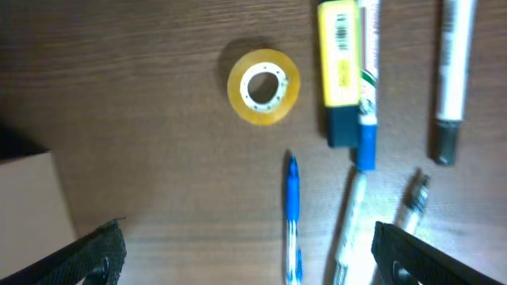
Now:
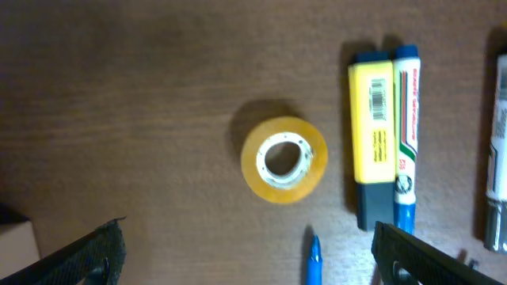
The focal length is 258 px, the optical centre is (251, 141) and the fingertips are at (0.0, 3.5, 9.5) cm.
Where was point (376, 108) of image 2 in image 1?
[340, 40]
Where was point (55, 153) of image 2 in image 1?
[68, 91]
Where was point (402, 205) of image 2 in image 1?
[365, 126]
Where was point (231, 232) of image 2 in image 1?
[221, 156]
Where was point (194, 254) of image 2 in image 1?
[190, 177]
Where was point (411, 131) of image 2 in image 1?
[371, 60]
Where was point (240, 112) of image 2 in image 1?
[226, 50]
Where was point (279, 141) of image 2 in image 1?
[259, 71]
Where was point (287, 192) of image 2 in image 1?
[267, 115]
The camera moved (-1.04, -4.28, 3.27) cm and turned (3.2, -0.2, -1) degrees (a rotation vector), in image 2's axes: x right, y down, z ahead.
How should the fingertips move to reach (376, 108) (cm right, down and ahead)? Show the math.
In image 1: (340, 40)
Lens distortion: small
Without the rotation = (340, 40) rotated by (-3.2, 0.2, 1) degrees = (341, 58)
Shift in y = 58 - 108 = -50 px
Pixels from centre = 58 - 141 = -83 px
Depth = (focal length * move down - pixels from centre * move ahead) / shift = (258 * (-4.28) - (-83) * 3.27) / (-50) = (-1104.24 - (-271.41)) / (-50) = -832.83 / (-50) = 16.7 cm
Right of the camera = (x - centre x) * depth / focal length = (376 - 251) * 16.7 / 258 = 8.1 cm
Down from the camera = (y - centre y) * depth / focal length = (108 - 141) * 16.7 / 258 = -2.1 cm
Offset = (right, down, depth) - fingertips = (8.1, -2.1, 16.7) - (0.0, 3.5, 9.5) = (8.1, -5.6, 7.2) cm
Between the fingers? no
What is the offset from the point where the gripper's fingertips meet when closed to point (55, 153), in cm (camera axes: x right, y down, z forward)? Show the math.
In image 1: (68, 91)
Lens distortion: small
Without the rotation = (68, 91) rotated by (-3.2, 0.2, 1) degrees = (72, 103)
Shift in y = 103 - 153 = -50 px
Pixels from centre = 103 - 141 = -38 px
Depth = (focal length * move down - pixels from centre * move ahead) / shift = (258 * (-4.28) - (-38) * 3.27) / (-50) = (-1104.24 - (-124.26)) / (-50) = -979.98 / (-50) = 19.6 cm
Right of the camera ~ -15.1 cm
Down from the camera ~ 0.9 cm
Offset = (right, down, depth) - fingertips = (-15.1, 0.9, 19.6) - (0.0, 3.5, 9.5) = (-15.1, -2.6, 10.1) cm
Between the fingers? no
